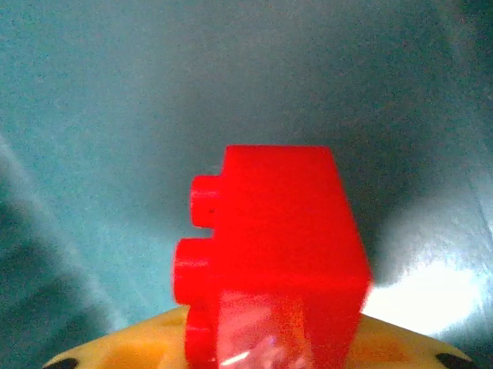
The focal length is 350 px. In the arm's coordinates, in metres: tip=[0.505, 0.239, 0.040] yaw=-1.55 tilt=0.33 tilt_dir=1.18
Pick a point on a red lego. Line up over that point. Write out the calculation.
Red lego: pixel (274, 288)
Going straight down, the gripper lands at: (267, 287)
Gap right in the image ≈ 0.015 m
Gap up in the image ≈ 0.038 m
Image right, in the arm's axes = (cos(yaw), sin(yaw)) = (cos(-1.55), sin(-1.55)) = (0.021, -1.000)
Image up, in the arm's axes = (-sin(yaw), cos(yaw)) = (1.000, 0.021)
Move = gap right × image right + gap up × image up = 0.015 × (0.021, -1.000) + 0.038 × (1.000, 0.021) = (0.038, -0.014) m
Goal = tip + move = (0.505, 0.239) + (0.038, -0.014) = (0.543, 0.225) m
Distance to move = √(0.038² + (-0.014)²) = 0.040 m
Lined up before the move (within 0.02 m)? 0.040 ≥ 0.02, so no
